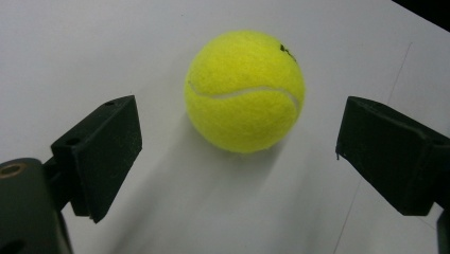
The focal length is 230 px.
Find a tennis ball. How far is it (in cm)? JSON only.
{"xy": [244, 86], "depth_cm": 10.1}
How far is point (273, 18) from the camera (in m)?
0.221
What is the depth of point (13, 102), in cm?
13.6
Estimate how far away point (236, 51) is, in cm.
10.4
